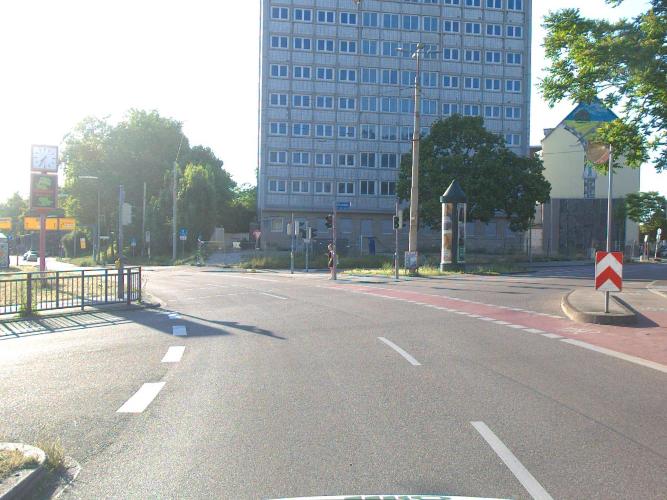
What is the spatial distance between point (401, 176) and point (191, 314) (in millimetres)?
43406

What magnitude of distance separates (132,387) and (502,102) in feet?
222

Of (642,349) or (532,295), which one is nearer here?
(642,349)

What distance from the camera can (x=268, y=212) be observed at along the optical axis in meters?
67.1

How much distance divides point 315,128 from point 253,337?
188 ft

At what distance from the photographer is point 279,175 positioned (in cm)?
6709

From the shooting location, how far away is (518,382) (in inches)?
305

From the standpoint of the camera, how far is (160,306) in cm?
1818

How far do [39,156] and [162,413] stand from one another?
2295 cm

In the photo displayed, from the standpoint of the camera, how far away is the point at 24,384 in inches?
322

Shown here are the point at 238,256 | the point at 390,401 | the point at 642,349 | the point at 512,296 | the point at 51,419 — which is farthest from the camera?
the point at 238,256

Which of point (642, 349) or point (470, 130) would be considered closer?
point (642, 349)

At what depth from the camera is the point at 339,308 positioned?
55.7 ft

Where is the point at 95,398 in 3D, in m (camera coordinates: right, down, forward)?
(-2.50, 1.49, 7.22)

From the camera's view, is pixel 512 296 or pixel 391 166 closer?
pixel 512 296

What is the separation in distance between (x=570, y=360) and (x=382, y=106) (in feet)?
202

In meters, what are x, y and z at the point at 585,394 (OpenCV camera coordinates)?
(2.66, 1.45, 7.00)

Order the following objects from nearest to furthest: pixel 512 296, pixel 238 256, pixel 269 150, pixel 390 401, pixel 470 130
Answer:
pixel 390 401, pixel 512 296, pixel 470 130, pixel 238 256, pixel 269 150

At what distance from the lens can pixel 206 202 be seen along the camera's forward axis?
68270 millimetres

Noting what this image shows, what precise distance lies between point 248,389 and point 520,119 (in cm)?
6777

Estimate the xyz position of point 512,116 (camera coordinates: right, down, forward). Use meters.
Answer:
(19.05, -13.55, 70.65)

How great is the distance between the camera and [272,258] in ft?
176

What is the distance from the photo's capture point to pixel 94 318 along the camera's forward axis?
600 inches
